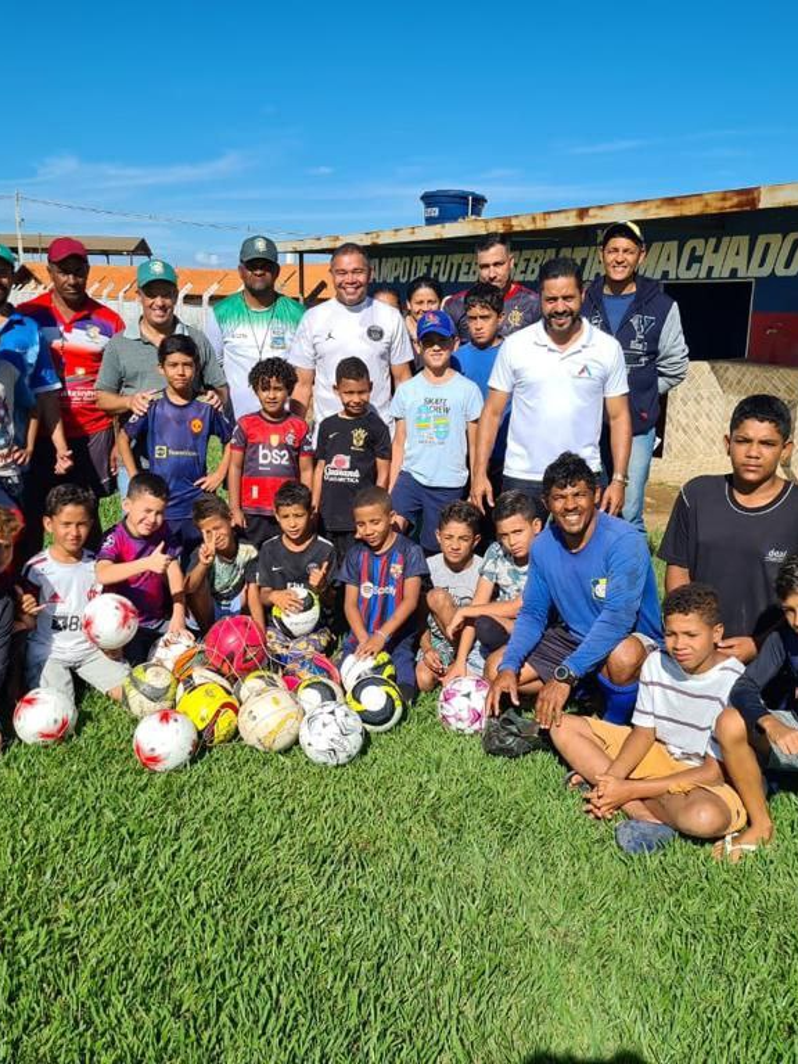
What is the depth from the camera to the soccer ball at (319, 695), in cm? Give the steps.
Edges: (298, 701), (337, 685)
Actual span across the line of sight ~ 22.8 cm
Span in pixels = sqrt((337 - 298)**2 + (701 - 685)**2) = 42 px
Focal length ~ 920 px
Depth = focal length * actual span / span in pixels = 920 * 22.8 / 42 = 499.4 cm
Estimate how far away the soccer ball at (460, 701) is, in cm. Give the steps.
Edges: (466, 675), (466, 735)
Actual span across the line of sight ~ 31.3 cm
Span in pixels = 735 - 675 = 60 px
Depth = focal length * actual span / span in pixels = 920 * 31.3 / 60 = 479.9 cm
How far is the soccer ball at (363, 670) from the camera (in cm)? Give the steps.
Edges: (339, 674), (391, 661)
Actual span across the line of sight ~ 29.7 cm
Span in pixels = sqrt((391 - 339)**2 + (674 - 661)**2) = 54 px
Depth = focal length * actual span / span in pixels = 920 * 29.7 / 54 = 506.0 cm
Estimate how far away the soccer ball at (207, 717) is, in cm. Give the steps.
Edges: (192, 687), (233, 738)
Actual span across the line of sight ~ 32.8 cm
Span in pixels = sqrt((233 - 192)**2 + (738 - 687)**2) = 65 px
Depth = focal length * actual span / span in pixels = 920 * 32.8 / 65 = 464.2 cm
